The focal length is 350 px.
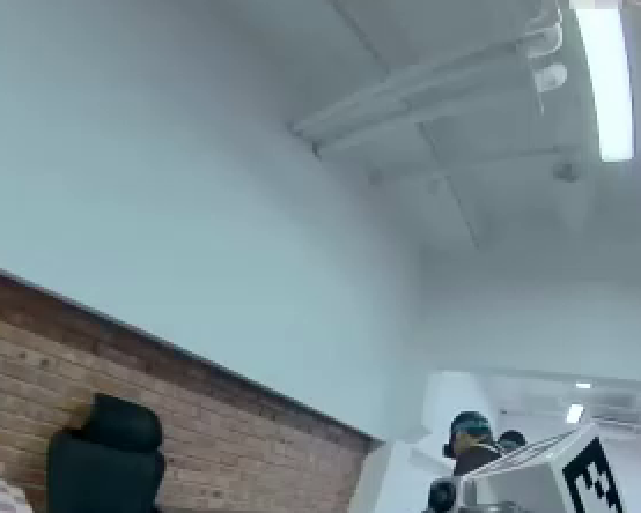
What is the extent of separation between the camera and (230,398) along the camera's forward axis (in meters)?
1.517

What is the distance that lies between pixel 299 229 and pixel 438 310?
5.445ft

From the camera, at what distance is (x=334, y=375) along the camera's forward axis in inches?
78.75

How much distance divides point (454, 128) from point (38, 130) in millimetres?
2214

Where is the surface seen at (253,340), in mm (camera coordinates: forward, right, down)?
(1506, -281, 365)

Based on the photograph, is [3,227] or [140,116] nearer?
[3,227]

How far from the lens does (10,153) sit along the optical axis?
2.665 feet

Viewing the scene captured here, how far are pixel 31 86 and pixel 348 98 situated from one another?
1.418 m

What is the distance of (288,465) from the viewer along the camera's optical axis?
5.902 ft

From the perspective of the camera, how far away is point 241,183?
1612 millimetres

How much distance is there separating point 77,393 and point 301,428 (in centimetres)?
137.2

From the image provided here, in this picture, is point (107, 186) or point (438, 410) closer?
point (107, 186)

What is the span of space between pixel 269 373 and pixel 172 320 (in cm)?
58.1

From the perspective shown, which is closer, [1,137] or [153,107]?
[1,137]

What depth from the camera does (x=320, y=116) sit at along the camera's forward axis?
1950 millimetres

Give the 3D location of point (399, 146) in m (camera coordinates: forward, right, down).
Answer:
(2.430, 0.513, -0.699)

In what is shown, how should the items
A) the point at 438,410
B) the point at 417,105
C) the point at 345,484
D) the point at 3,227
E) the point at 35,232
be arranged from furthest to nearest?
the point at 438,410
the point at 345,484
the point at 417,105
the point at 35,232
the point at 3,227

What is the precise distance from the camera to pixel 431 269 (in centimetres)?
328.3

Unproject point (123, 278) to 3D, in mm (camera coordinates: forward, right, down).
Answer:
(1052, -642, 47)

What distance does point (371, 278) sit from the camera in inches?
97.72

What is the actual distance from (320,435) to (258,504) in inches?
24.91

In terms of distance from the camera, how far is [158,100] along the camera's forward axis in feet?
4.334

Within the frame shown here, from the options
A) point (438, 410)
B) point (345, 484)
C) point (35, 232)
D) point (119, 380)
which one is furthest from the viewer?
point (438, 410)
